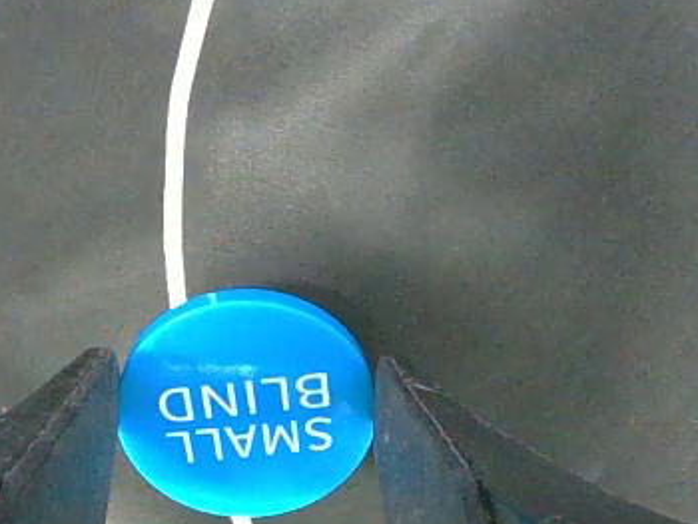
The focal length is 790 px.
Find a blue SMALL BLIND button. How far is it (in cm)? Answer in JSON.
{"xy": [248, 387], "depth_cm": 14.1}
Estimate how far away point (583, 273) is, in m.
0.143
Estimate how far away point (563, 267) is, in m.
0.144
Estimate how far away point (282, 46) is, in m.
0.151
